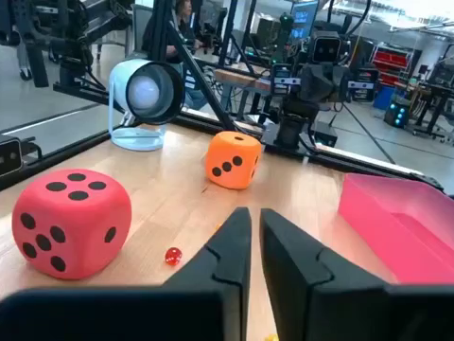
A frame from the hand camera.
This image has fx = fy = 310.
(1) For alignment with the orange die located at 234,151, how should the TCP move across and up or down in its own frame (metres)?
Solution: 0.003 left and 0.093 down
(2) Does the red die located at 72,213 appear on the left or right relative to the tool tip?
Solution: left
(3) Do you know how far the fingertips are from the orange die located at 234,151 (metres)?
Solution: 0.402
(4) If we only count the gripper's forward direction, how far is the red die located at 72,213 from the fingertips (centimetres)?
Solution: 13.8
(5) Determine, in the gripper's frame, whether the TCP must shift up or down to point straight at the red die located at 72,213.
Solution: down
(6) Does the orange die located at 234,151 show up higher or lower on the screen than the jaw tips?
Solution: higher
